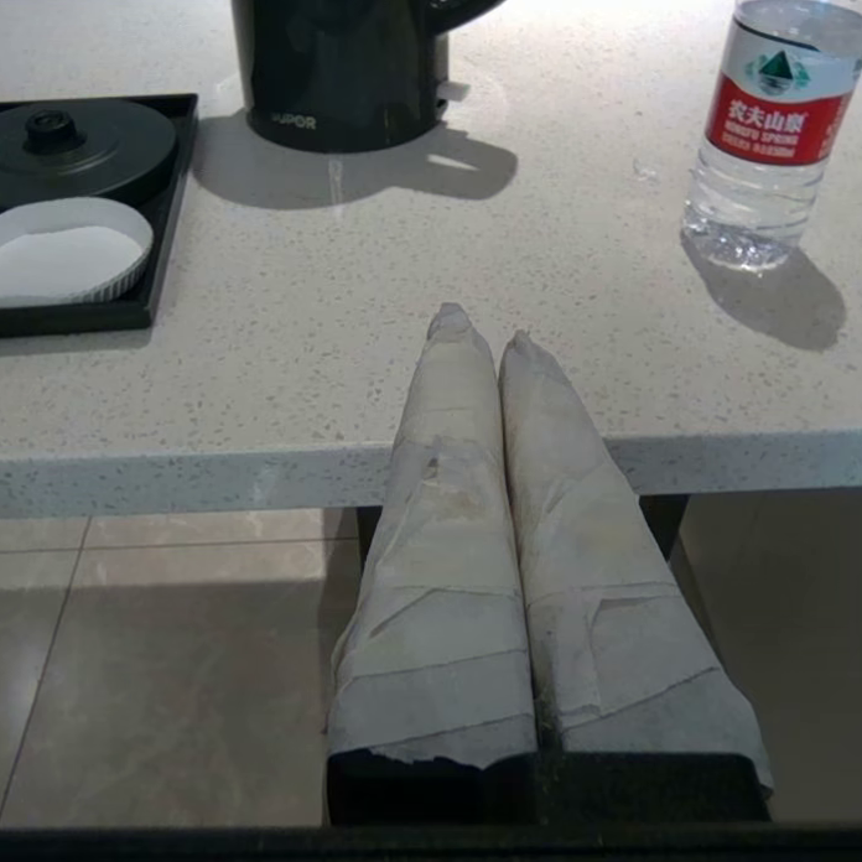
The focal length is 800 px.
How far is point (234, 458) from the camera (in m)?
0.332
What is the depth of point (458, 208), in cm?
47.2
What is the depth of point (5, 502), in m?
0.339
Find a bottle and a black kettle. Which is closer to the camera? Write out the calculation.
Bottle: at (805, 15), depth ≈ 34.9 cm
Black kettle: at (343, 30), depth ≈ 46.8 cm
Compare the depths: 34.9 < 46.8
Closer: bottle
